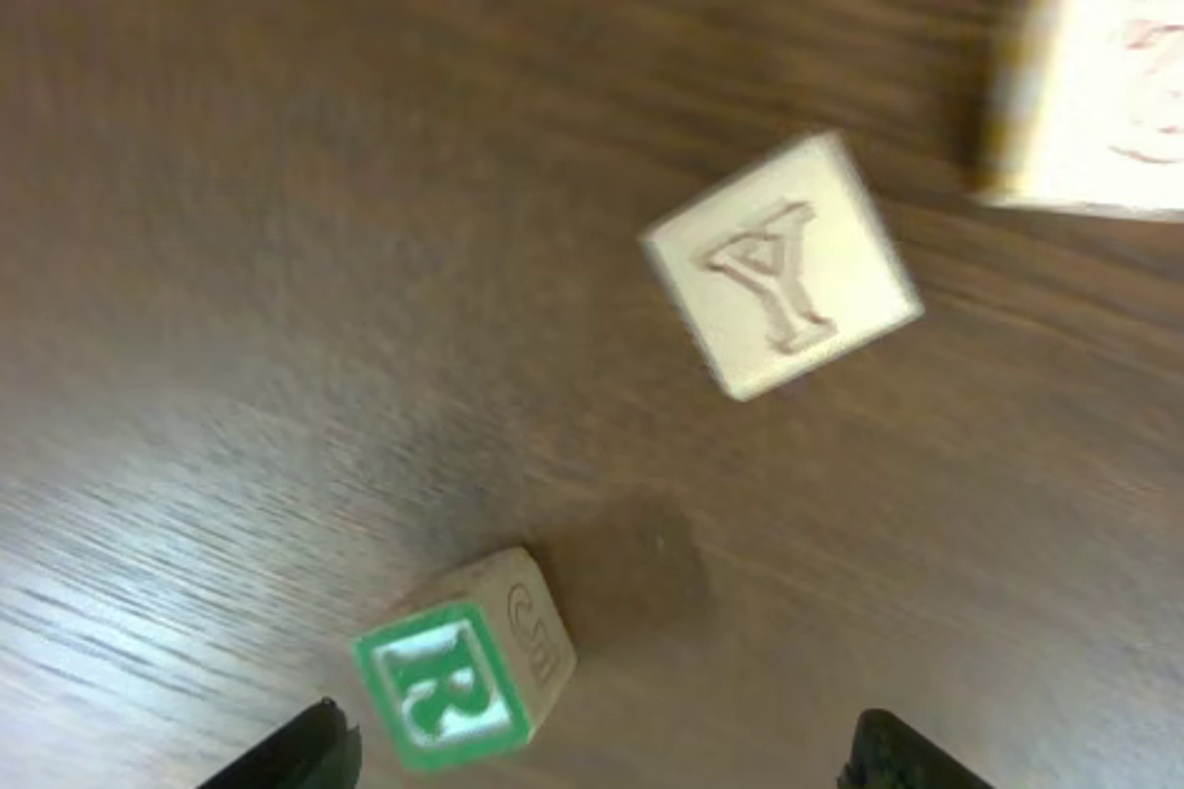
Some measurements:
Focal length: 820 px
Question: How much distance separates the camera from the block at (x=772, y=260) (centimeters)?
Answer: 12.3 cm

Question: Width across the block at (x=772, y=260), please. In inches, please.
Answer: 1.2 in

